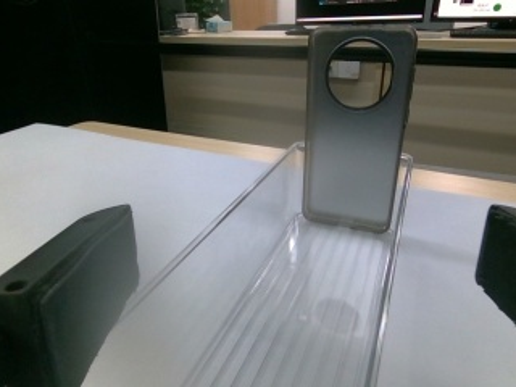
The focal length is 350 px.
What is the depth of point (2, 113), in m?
1.16
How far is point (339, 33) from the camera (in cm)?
25.8
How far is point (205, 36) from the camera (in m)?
1.50
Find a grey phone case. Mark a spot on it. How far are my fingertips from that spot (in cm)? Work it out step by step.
Where the fingertips would meet: at (301, 213), depth ≈ 11.2 cm
Grey phone case: at (353, 136), depth ≈ 28.6 cm
Forward = object depth - fingertip depth = 28.6 - 11.2 = 17.4 cm
Right of the fingertips ≈ 5.7 cm
Down from the fingertips ≈ -5.3 cm
Distance = √(forward² + right² + down²) = √(17.4² + 5.7² + (-5.3)²) = 19.1 cm
